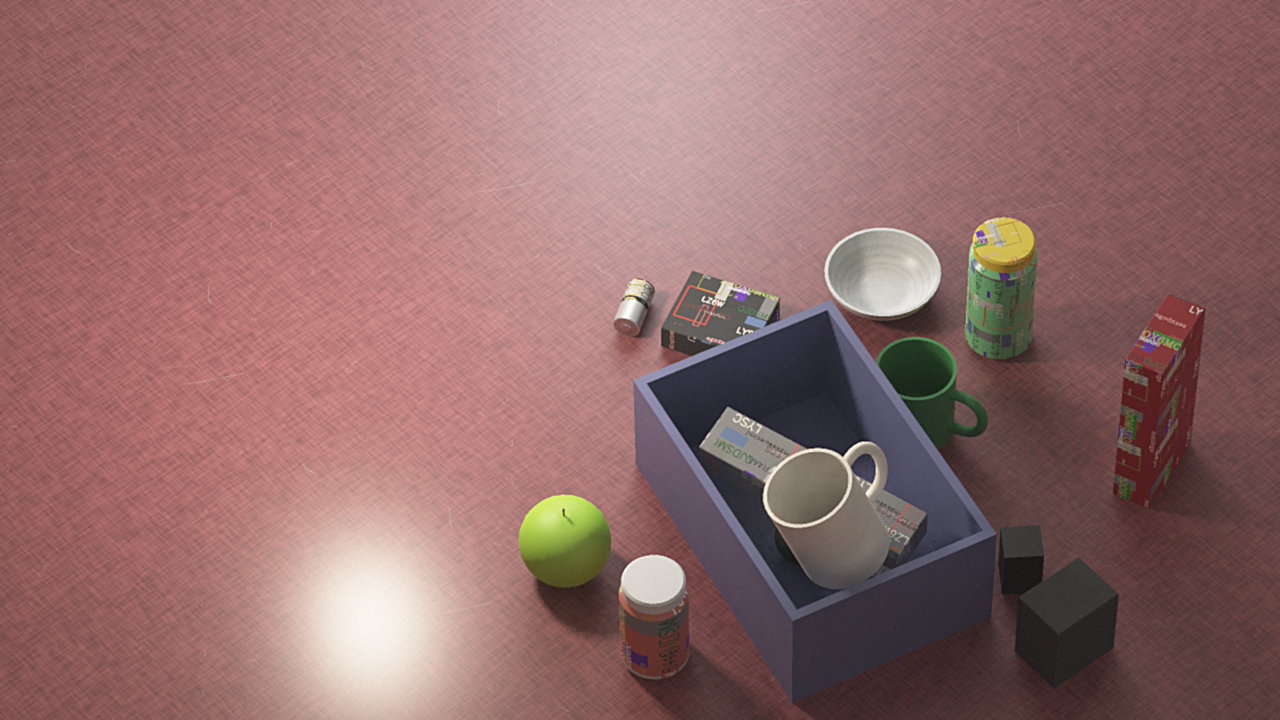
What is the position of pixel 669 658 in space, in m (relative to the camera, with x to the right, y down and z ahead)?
(0.026, 0.260, 4.271)

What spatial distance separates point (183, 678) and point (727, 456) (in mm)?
517

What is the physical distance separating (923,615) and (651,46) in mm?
765

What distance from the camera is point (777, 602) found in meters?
4.21

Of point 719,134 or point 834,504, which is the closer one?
point 834,504

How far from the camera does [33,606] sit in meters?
4.36

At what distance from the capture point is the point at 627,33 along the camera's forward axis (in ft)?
15.72

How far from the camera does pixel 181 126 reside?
4724 mm

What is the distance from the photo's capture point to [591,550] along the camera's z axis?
431.6cm

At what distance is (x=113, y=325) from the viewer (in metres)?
4.57

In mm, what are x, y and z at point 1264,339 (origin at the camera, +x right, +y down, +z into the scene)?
(577, -19, 4531)

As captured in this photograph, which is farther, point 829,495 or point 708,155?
point 708,155

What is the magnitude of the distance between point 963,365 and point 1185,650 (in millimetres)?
374

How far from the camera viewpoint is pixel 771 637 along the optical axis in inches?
167.79

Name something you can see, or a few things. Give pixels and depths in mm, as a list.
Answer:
- mug [830, 514]: 4172 mm
- battery [634, 307]: 4536 mm

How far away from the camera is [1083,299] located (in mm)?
4566

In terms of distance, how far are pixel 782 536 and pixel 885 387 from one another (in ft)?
0.53
